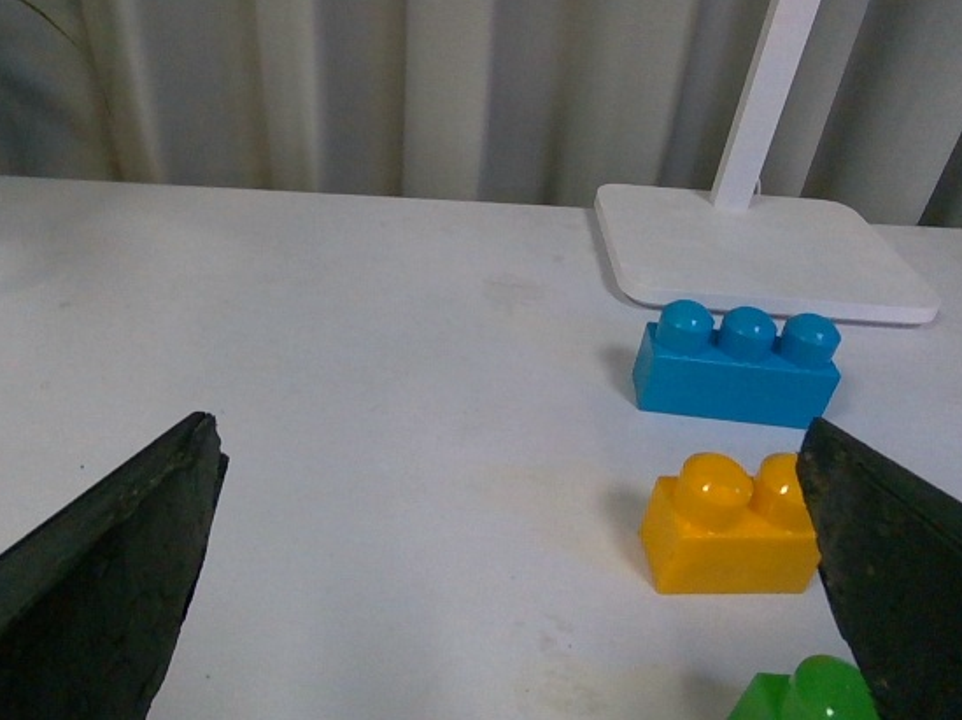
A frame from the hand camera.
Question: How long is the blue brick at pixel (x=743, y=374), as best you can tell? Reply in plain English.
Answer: around 10.2 centimeters

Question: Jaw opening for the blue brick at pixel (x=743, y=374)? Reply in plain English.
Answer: Something like 6.2 centimeters.

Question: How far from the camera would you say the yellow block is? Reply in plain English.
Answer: 27.3 centimeters.

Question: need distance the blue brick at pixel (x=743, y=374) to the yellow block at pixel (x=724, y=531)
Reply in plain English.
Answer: The distance is about 11.8 centimeters.

